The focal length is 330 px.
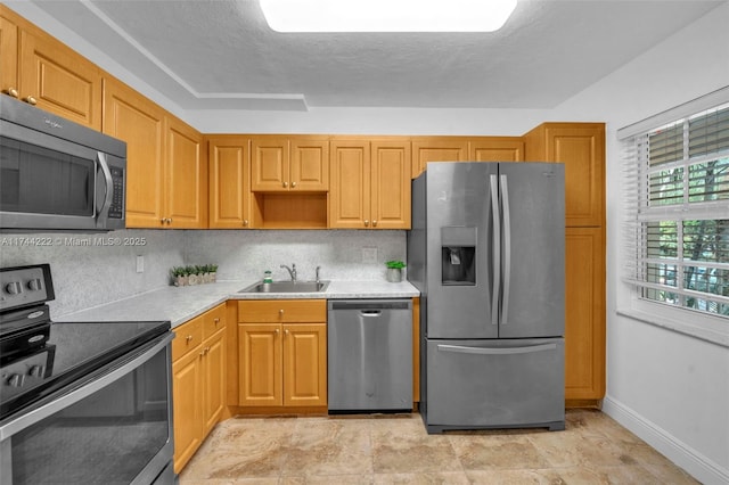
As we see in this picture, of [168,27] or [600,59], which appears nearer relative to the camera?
[168,27]

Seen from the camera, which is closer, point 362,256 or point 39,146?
point 39,146

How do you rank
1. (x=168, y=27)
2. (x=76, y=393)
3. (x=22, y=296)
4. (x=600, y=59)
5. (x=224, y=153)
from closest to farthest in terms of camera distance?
1. (x=76, y=393)
2. (x=22, y=296)
3. (x=168, y=27)
4. (x=600, y=59)
5. (x=224, y=153)

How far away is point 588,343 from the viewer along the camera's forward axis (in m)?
2.48

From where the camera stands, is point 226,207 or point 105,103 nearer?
point 105,103

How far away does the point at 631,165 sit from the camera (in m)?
2.36

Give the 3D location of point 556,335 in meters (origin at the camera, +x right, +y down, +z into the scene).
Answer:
(1.32, 0.64, 2.27)

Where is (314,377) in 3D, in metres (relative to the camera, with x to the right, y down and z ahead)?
(-0.36, 0.99, 2.43)

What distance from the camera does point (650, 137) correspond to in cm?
225

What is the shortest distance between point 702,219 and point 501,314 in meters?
1.21

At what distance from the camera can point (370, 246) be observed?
312 centimetres

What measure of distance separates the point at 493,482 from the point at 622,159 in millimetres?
2310

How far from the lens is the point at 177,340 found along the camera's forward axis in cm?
170

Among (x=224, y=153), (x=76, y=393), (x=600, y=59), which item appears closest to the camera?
(x=76, y=393)

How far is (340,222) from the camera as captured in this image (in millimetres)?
2809

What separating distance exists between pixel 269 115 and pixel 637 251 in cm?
314

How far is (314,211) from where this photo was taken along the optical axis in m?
3.09

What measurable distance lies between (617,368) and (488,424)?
1.05 m

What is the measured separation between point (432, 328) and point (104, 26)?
8.74 feet

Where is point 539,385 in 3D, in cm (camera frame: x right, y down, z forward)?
(120, 98, 226)

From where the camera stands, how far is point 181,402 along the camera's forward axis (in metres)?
1.76

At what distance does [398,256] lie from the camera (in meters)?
3.12

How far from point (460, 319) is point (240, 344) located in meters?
1.59
